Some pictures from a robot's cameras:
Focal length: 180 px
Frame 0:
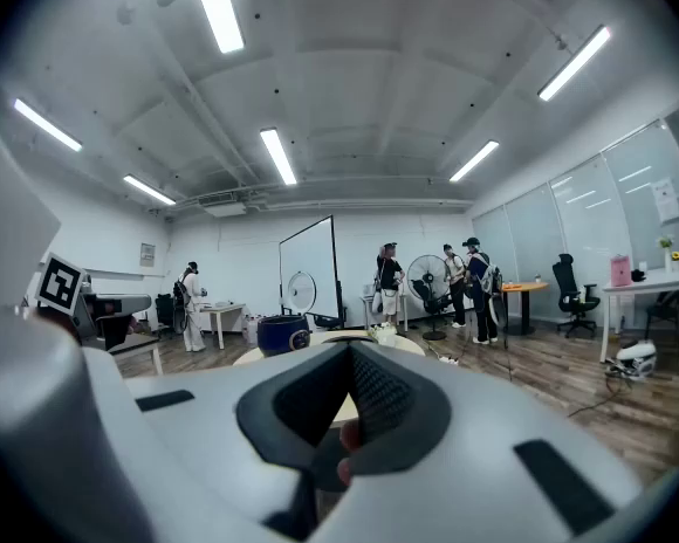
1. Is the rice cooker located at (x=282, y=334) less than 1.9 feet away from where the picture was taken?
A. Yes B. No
B
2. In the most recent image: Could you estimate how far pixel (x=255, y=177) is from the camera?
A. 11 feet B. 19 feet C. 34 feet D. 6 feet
A
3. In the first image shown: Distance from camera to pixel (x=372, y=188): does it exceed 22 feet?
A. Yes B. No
B
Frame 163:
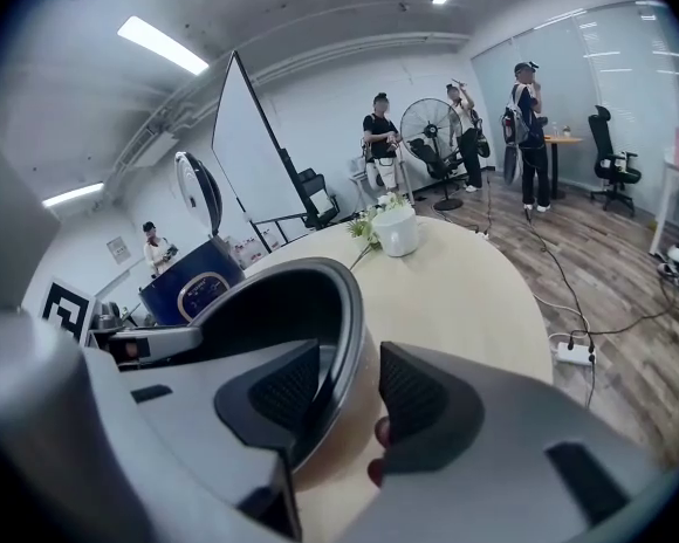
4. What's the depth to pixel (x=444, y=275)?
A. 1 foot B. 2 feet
A
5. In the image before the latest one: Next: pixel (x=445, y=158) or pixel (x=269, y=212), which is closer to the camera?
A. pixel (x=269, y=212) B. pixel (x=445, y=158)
B
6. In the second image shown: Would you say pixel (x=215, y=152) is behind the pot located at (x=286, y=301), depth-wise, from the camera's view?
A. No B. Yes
B
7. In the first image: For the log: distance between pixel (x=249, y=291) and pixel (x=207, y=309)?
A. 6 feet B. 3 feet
B
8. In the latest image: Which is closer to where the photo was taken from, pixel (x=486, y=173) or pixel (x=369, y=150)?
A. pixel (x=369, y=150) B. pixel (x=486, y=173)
A
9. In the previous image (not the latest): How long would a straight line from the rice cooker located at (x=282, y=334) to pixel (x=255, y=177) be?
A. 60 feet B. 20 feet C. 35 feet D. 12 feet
D
